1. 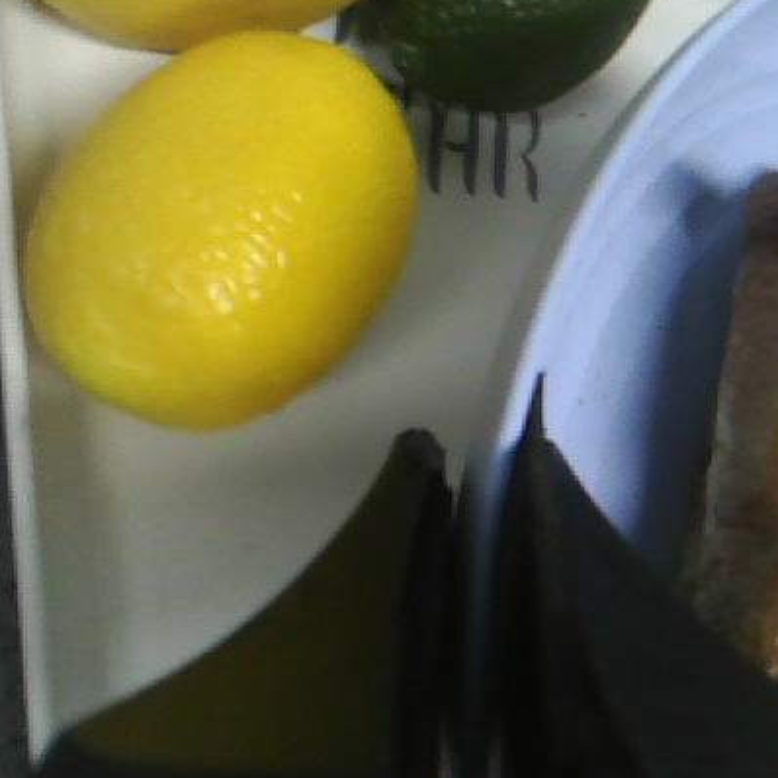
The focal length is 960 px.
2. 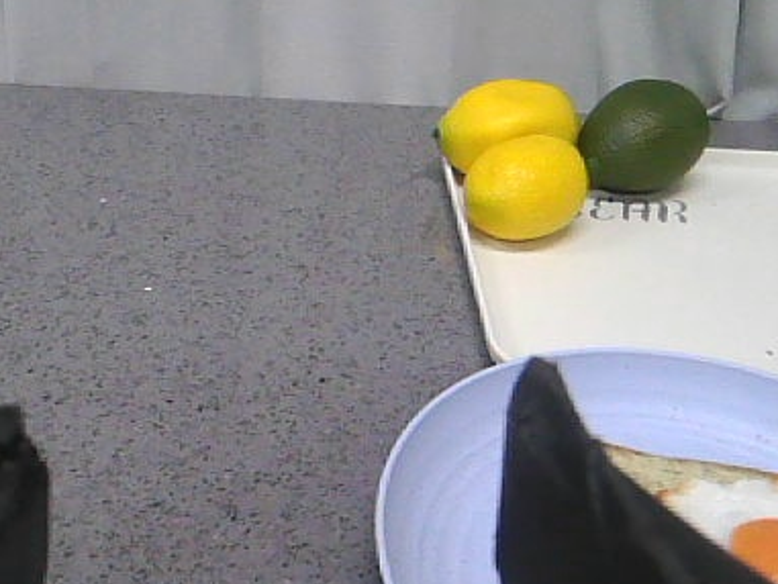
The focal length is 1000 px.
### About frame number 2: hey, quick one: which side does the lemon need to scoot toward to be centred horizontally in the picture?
left

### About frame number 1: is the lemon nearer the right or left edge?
left

